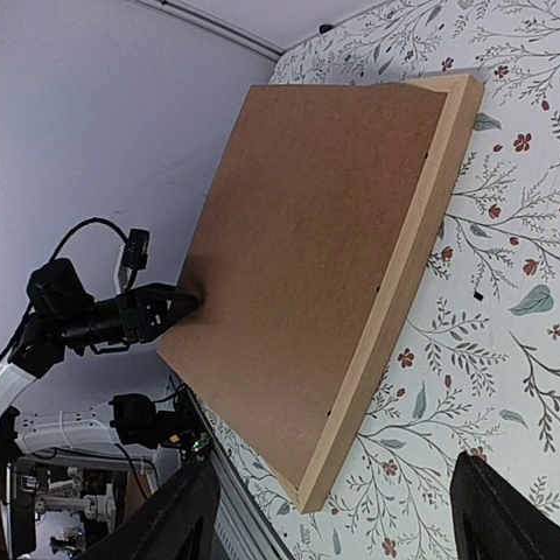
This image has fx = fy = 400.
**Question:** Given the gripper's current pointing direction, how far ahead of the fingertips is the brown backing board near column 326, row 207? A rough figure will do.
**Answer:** 32 cm ahead.

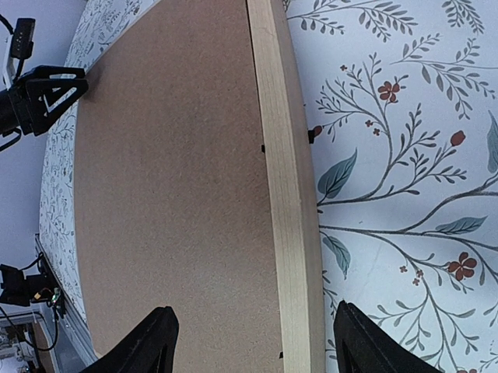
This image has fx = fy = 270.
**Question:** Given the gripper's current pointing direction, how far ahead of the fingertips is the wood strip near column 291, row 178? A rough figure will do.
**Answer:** 7 cm ahead.

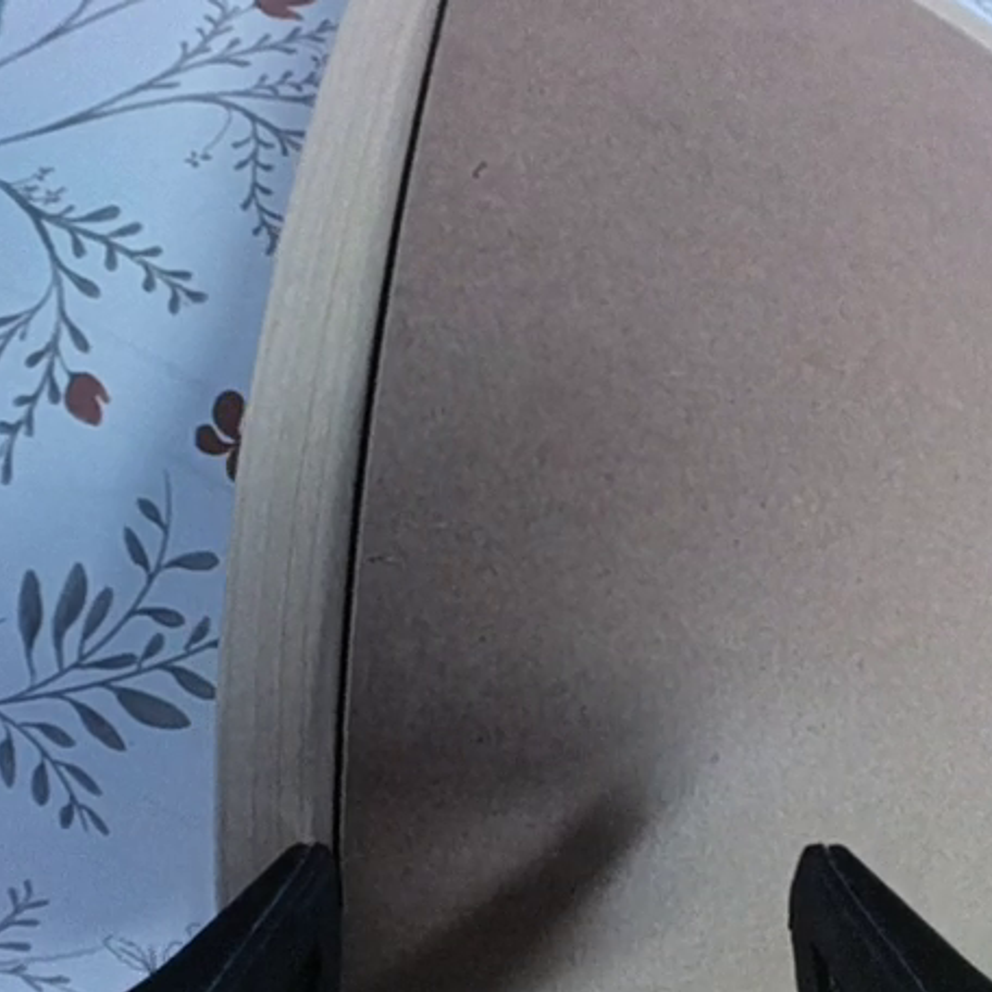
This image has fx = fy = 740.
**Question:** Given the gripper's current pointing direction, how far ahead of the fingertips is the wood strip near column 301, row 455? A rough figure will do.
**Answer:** 5 cm ahead.

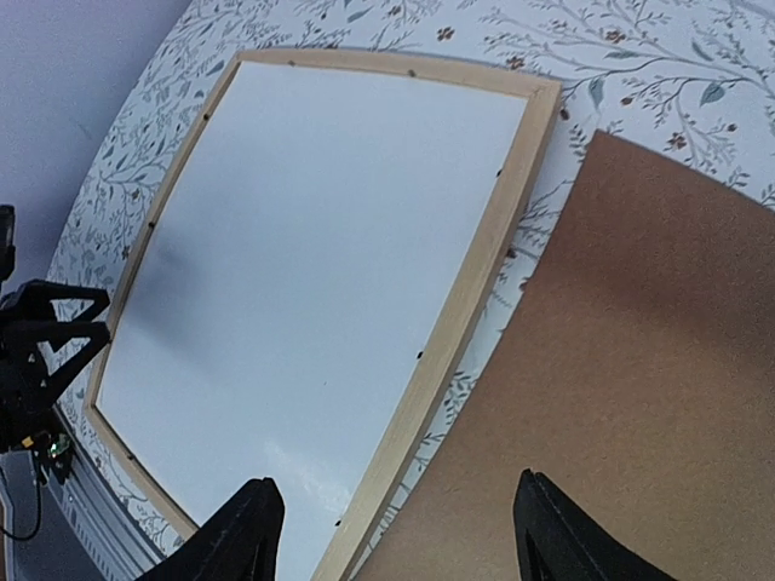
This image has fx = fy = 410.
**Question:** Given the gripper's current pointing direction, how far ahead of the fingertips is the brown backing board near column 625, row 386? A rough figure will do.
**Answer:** 10 cm ahead.

